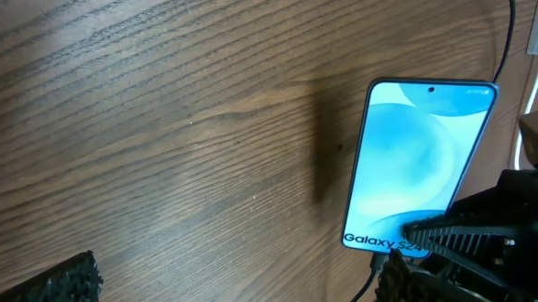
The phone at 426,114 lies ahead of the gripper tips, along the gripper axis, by 12.1 centimeters.
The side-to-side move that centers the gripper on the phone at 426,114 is 12.1 centimeters right.
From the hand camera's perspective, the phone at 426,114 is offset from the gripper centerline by 1.6 centimeters up.
